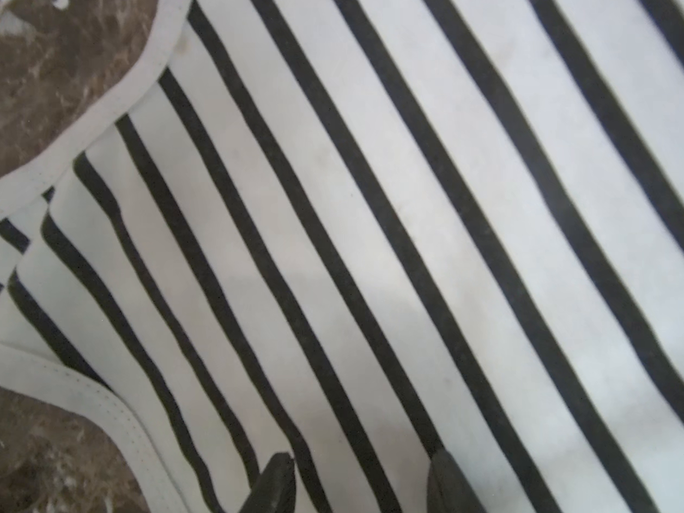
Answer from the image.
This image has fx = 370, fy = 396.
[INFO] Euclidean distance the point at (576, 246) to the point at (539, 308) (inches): 0.6
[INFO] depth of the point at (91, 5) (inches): 4.9
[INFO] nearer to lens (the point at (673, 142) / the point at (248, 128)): point at (673, 142)
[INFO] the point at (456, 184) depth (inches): 3.6
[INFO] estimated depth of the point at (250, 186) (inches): 4.3
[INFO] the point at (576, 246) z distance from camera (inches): 3.3
